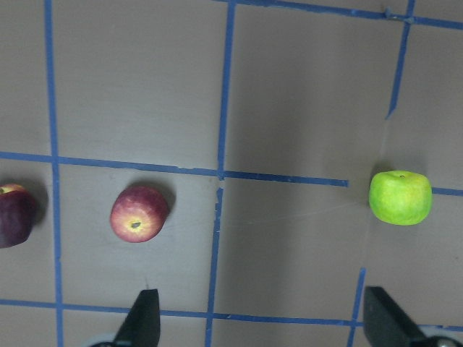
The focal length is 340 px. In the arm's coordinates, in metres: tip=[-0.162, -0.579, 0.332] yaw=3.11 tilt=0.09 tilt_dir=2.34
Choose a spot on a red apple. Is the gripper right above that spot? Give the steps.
Red apple: pixel (140, 209)
Where the gripper would land: (228, 173)
Gap right in the picture ≈ -0.120 m
Gap up in the picture ≈ -0.033 m
Picture right, in the arm's axes = (cos(yaw), sin(yaw)) = (cos(3.11), sin(3.11)) = (-1.000, 0.032)
Picture up, in the arm's axes = (-sin(yaw), cos(yaw)) = (-0.032, -1.000)
Move = gap right × picture right + gap up × picture up = -0.120 × (-1.000, 0.032) + (-0.033) × (-0.032, -1.000) = (0.121, 0.029) m
Goal = tip + move = (-0.162, -0.579) + (0.121, 0.029) = (-0.041, -0.550) m
Length of the move = √(0.121² + 0.029²) = 0.124 m
Lined up (within 0.02 m)? 0.124 ≥ 0.02, so no
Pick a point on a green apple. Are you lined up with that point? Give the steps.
Green apple: pixel (401, 194)
Where the gripper would land: (228, 173)
Gap right in the picture ≈ 0.224 m
Gap up in the picture ≈ -0.023 m
Picture right, in the arm's axes = (cos(yaw), sin(yaw)) = (cos(3.11), sin(3.11)) = (-1.000, 0.032)
Picture up, in the arm's axes = (-sin(yaw), cos(yaw)) = (-0.032, -1.000)
Move = gap right × picture right + gap up × picture up = 0.224 × (-1.000, 0.032) + (-0.023) × (-0.032, -1.000) = (-0.223, 0.030) m
Goal = tip + move = (-0.162, -0.579) + (-0.223, 0.030) = (-0.385, -0.549) m
Length of the move = √((-0.223)² + 0.030²) = 0.225 m
Lined up (within 0.02 m)? 0.225 ≥ 0.02, so no
